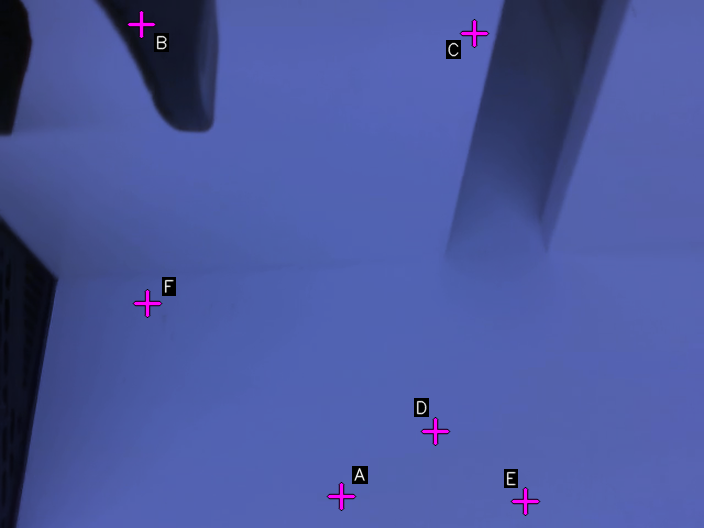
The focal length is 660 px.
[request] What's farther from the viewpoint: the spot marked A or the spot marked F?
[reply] spot marked F
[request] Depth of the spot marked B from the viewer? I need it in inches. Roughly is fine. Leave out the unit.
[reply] 3
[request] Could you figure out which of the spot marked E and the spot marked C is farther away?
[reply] spot marked E
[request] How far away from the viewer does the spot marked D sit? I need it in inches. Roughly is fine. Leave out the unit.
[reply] 22
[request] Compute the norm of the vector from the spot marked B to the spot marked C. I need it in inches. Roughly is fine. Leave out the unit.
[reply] 13
